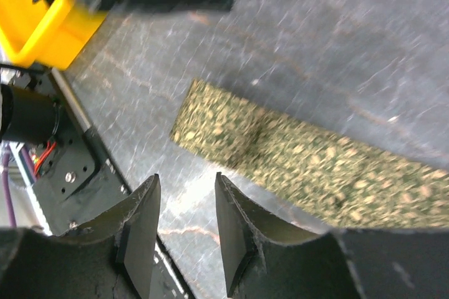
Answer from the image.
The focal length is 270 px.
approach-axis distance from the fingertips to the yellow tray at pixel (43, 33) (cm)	18.2
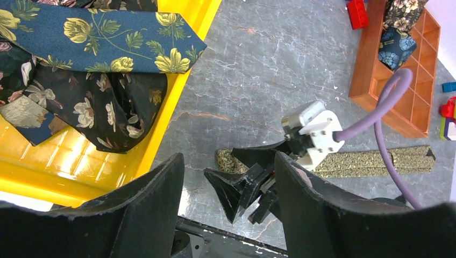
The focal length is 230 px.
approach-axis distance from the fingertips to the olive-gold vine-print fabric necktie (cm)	12.6
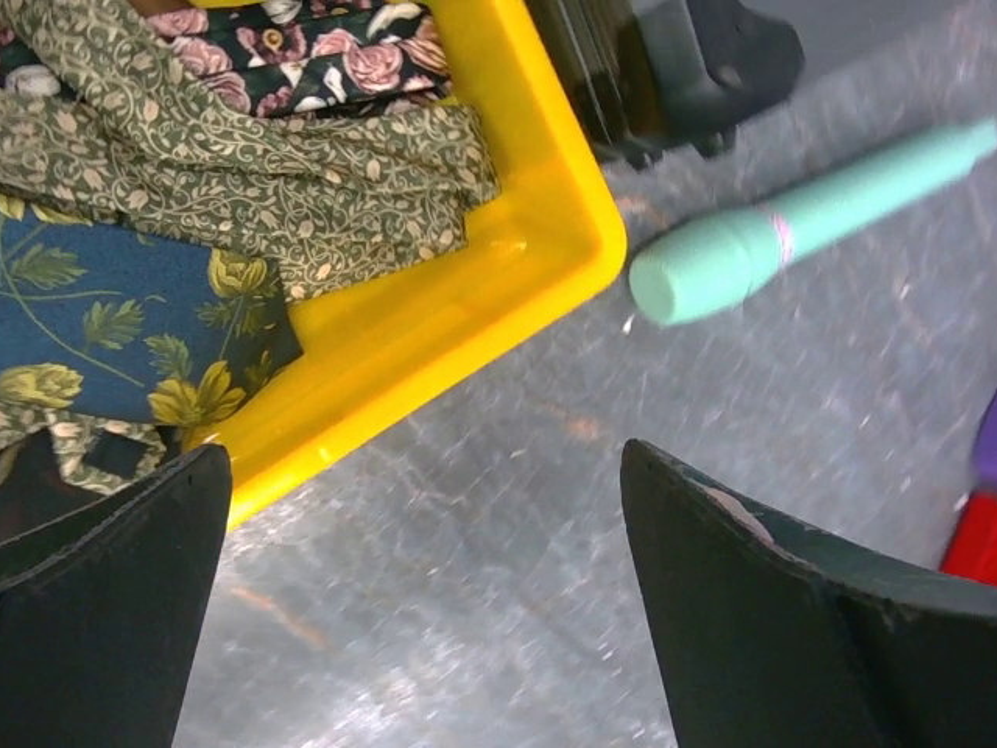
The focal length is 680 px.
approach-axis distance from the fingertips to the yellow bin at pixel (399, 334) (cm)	11.6
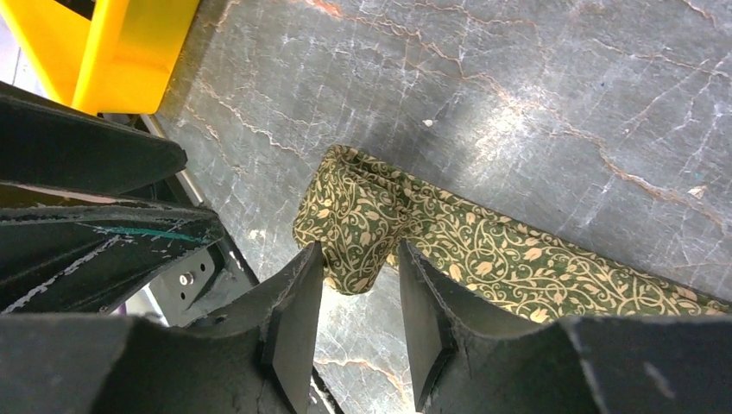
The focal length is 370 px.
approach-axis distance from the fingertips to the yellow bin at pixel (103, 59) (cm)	13.9
